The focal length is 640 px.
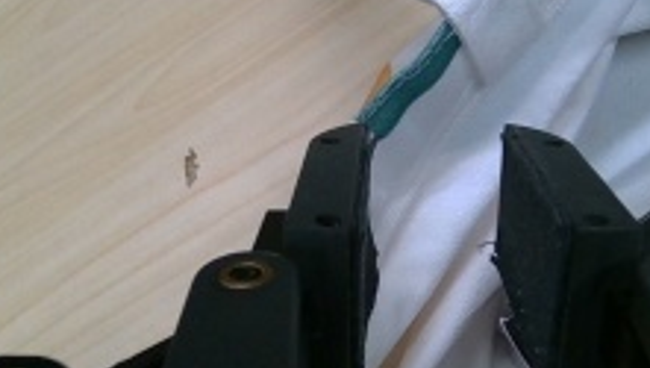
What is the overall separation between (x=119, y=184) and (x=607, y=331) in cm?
22.4

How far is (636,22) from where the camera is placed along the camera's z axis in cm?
19.3

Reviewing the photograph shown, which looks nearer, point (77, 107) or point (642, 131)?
point (642, 131)

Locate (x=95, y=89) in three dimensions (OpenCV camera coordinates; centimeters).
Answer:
(-9.8, -4.1, 28.8)

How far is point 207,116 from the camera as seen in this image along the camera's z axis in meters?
0.27

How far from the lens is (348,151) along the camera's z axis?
106 millimetres

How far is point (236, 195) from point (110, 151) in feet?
0.20

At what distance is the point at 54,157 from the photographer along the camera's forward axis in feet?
0.93

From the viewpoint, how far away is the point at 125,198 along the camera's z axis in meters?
0.27

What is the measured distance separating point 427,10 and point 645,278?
20.0cm

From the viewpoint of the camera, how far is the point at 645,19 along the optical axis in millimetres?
193

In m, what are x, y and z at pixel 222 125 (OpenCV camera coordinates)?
(-0.041, -0.024, 0.264)

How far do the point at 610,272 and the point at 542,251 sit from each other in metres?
0.01

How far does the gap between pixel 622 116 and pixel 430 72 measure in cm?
10.1

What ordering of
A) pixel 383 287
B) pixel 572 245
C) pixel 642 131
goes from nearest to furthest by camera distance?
pixel 572 245, pixel 383 287, pixel 642 131

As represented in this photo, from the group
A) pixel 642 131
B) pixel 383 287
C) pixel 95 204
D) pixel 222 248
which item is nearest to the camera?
pixel 383 287

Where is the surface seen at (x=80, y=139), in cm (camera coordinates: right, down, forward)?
(-10.2, -1.9, 28.1)

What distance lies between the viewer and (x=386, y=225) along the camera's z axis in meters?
0.17

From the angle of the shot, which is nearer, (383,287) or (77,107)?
(383,287)

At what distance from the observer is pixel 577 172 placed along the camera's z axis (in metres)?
0.09

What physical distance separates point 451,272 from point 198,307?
0.393 ft

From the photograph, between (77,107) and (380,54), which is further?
(77,107)

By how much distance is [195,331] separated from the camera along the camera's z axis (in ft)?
0.22
